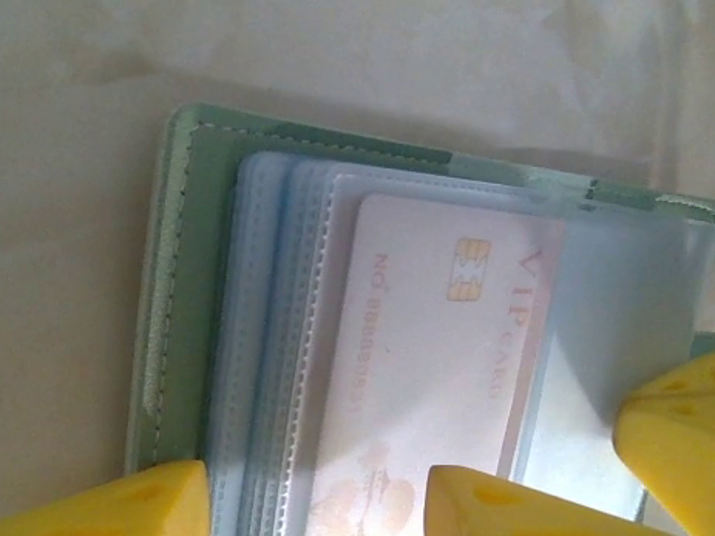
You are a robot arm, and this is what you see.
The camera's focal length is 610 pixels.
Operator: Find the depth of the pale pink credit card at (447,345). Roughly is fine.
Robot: 4 inches
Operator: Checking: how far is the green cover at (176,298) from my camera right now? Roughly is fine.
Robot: 4 inches
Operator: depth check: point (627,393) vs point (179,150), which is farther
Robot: point (627,393)
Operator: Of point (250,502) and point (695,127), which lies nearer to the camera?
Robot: point (250,502)
